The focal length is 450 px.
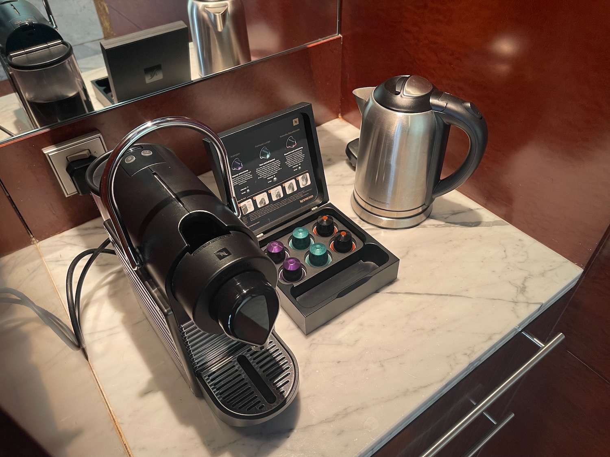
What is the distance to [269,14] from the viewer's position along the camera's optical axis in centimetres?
91

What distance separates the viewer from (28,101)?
70 centimetres

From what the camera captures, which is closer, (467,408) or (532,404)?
(467,408)

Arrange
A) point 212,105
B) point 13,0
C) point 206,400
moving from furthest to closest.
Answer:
point 212,105 → point 13,0 → point 206,400

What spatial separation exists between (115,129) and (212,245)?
45 cm

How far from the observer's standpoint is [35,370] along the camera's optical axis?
35cm

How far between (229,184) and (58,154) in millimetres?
358

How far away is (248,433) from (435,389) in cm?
25

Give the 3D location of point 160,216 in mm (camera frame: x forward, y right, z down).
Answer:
(459, -147, -12)

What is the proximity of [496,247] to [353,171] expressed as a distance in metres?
0.32

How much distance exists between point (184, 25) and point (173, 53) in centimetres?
5

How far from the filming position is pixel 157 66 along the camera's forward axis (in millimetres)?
762

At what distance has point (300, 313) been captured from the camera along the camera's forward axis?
634mm

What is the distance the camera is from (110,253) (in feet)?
2.52

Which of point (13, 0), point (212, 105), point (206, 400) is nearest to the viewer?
point (206, 400)

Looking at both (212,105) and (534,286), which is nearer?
(534,286)

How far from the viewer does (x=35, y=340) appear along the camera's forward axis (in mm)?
383

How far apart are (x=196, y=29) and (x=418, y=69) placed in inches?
16.5

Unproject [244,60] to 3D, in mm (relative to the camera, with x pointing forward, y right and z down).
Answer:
(871, -117, -325)

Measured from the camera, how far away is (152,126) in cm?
43

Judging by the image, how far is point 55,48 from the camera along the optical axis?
0.69 metres

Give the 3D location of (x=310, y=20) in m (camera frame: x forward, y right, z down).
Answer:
(0.94, 0.01, -0.43)

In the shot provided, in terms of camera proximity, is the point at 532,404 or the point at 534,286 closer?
the point at 534,286
